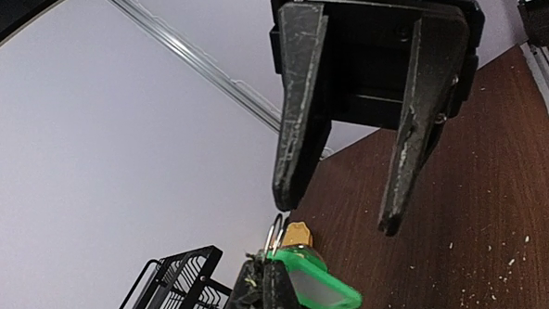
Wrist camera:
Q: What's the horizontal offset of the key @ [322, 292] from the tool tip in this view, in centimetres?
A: right 2 cm
